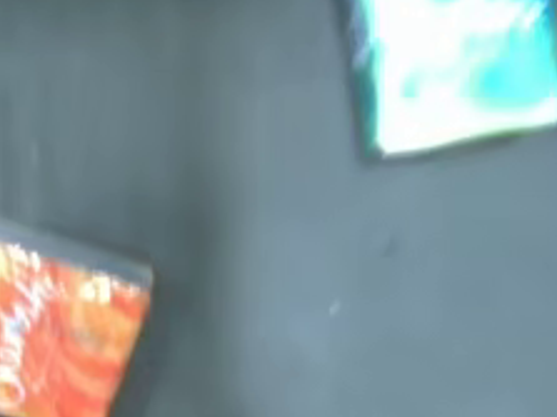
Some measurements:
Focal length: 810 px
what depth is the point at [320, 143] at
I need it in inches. 10.2
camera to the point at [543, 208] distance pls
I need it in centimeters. 26.9
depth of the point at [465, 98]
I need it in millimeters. 239
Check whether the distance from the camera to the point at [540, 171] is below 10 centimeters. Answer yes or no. No
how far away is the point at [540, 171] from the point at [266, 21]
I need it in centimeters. 9.7
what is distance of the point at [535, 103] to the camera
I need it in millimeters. 241
